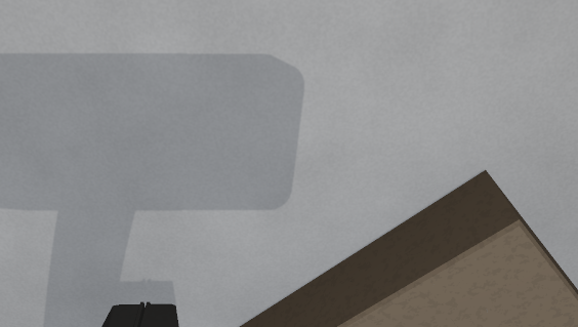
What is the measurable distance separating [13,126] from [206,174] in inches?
1.81

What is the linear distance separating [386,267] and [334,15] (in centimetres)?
6.1

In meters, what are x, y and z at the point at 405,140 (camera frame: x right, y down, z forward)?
(0.028, -0.005, 0.127)

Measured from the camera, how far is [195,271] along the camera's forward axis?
14.5 centimetres

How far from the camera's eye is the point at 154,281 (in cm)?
14.7

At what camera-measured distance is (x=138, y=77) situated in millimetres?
117

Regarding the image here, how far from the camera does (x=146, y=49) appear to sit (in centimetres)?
11.4

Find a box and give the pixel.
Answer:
(413, 326)

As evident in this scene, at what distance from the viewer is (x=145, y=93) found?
4.67 inches

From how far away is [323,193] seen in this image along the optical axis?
0.133 m

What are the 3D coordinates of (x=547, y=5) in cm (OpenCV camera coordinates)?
(5.4, -3.3, 11.2)

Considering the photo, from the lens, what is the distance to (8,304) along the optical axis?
5.90 inches

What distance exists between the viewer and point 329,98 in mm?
121

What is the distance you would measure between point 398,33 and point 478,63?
0.064 ft
